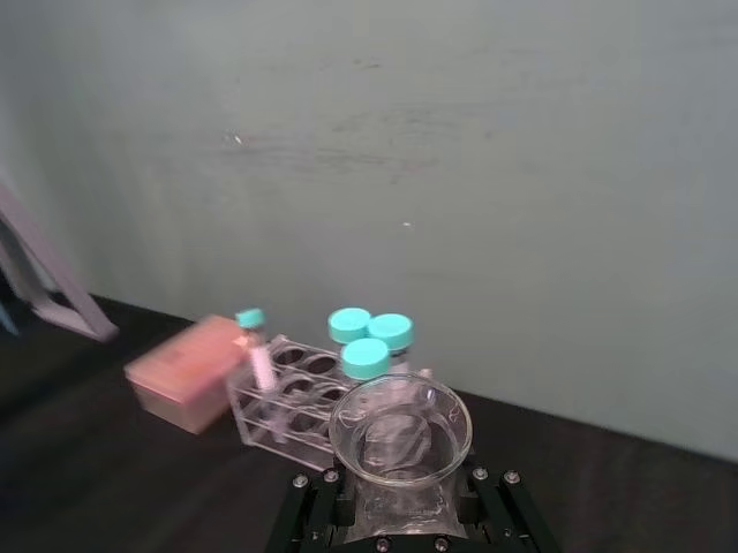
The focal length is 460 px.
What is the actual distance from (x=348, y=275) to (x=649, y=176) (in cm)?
48.1

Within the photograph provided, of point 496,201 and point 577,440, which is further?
point 496,201

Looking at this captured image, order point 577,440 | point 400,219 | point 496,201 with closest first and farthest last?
1. point 577,440
2. point 496,201
3. point 400,219

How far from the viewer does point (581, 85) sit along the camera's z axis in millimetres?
517

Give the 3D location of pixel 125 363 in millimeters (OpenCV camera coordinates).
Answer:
(-297, 105, 552)

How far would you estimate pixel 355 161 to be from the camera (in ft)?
2.32

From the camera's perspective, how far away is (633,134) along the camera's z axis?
51.4 cm

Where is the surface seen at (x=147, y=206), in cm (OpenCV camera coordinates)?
(-50.3, -16.1, 102.8)

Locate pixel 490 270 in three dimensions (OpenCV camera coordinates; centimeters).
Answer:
(18.3, -1.1, 67.7)

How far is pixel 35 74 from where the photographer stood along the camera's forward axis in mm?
1013

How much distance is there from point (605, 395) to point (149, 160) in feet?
3.15

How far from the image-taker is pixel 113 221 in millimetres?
1125

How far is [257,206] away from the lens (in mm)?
854

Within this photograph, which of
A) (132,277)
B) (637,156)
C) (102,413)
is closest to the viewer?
(102,413)

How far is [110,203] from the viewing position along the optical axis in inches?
43.26

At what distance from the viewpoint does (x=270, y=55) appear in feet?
2.28

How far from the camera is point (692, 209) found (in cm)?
51.9

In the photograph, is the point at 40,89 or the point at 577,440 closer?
the point at 577,440

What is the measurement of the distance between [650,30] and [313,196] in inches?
20.13

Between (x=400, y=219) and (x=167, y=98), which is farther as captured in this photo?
(x=167, y=98)

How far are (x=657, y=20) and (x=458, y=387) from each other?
1.944 feet

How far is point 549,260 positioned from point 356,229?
0.31 m

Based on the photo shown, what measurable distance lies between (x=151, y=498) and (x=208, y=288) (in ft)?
2.36
